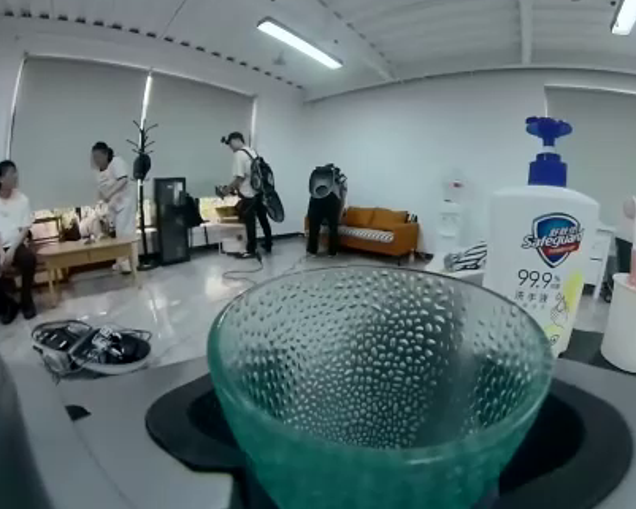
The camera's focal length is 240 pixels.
white soap pump bottle (x, y): (544,238)
